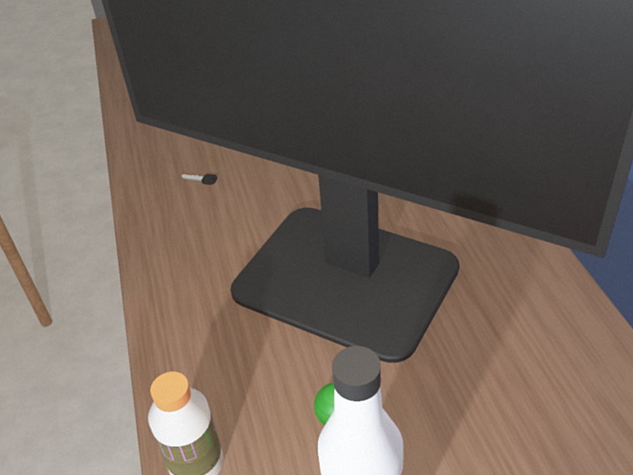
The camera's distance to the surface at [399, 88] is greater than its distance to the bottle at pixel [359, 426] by 138 mm.
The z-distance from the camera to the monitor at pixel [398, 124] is 626 mm.
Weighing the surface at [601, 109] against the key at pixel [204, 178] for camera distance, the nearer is the surface at [601, 109].
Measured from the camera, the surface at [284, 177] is 955 mm away.
